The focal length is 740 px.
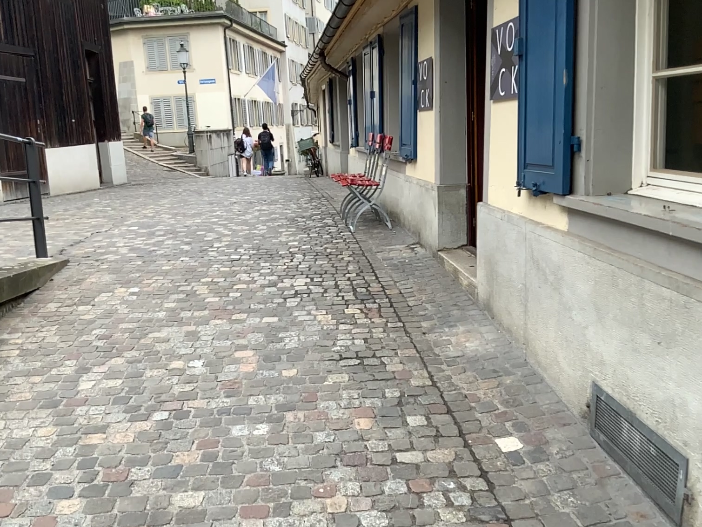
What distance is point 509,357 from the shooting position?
12.2ft

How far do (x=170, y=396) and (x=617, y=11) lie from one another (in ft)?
8.23

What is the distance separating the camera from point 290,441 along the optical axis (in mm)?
2988

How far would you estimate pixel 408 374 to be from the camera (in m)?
3.61

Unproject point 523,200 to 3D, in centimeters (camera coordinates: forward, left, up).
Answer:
(350, -81, 29)

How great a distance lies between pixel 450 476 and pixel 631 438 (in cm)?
64

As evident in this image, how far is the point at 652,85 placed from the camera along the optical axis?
2937mm

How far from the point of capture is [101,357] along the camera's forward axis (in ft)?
12.9

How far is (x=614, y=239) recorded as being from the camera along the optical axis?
2.64 m

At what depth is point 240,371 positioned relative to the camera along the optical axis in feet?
12.2

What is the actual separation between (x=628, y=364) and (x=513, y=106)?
5.23 ft

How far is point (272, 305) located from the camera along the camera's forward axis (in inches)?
190

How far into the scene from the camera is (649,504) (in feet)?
7.92

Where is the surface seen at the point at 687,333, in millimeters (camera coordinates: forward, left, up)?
(2152, -965, -200)

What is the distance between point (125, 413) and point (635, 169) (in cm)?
240

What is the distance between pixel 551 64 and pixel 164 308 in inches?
113

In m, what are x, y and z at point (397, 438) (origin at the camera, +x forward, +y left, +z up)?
(3.00, -0.19, -0.70)
